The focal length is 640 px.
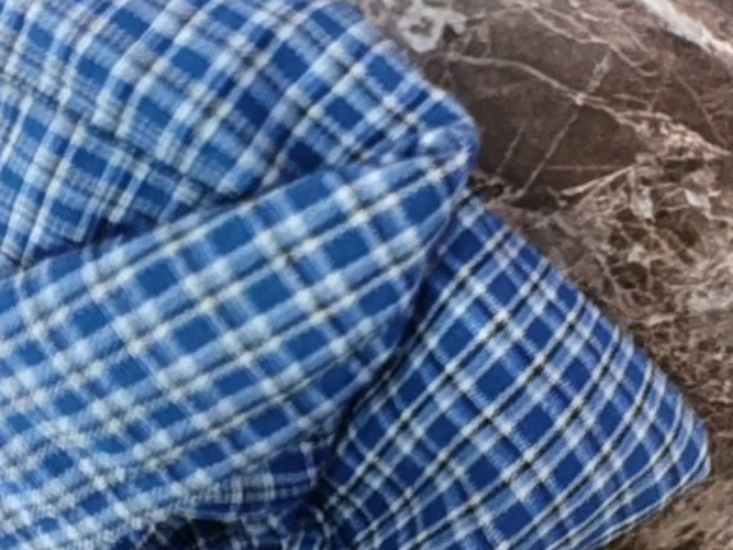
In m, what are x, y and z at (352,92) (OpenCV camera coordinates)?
(-0.001, -0.023, 0.078)

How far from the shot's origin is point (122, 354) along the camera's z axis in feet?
0.248

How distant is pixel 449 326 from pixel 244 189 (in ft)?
0.105

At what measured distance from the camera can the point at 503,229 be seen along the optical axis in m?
0.087

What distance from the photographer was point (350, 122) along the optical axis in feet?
0.257

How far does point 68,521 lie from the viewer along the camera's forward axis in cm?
7.9

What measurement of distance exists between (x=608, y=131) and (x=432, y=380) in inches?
1.89

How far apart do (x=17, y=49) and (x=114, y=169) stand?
23 mm

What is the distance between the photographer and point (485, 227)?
0.087 metres

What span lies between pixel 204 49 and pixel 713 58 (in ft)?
0.261

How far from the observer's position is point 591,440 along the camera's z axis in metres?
0.080

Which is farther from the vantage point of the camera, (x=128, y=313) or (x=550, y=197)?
(x=550, y=197)

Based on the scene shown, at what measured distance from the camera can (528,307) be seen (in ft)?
0.279

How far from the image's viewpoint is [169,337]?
0.247 feet

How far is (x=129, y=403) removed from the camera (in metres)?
0.077

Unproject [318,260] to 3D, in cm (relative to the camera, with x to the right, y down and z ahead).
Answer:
(-0.6, -0.2, 7.4)

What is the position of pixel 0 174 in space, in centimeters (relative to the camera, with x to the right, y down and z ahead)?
(-5.1, -1.4, 7.9)

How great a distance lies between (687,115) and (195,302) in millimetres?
80

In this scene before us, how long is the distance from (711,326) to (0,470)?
0.355ft

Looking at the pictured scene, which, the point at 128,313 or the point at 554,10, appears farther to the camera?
the point at 554,10

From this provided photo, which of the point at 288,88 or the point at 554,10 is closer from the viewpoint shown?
the point at 288,88
